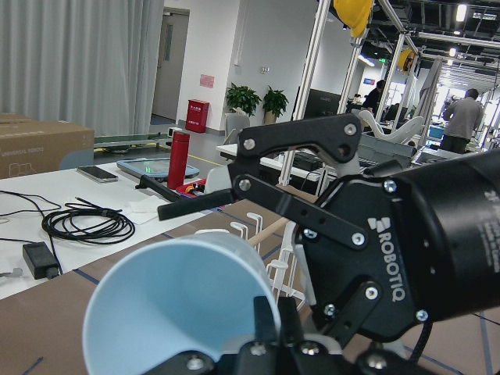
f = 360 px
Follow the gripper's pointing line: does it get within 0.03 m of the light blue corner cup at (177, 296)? nope
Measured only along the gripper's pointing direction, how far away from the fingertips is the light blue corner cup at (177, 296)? approximately 4.3 cm
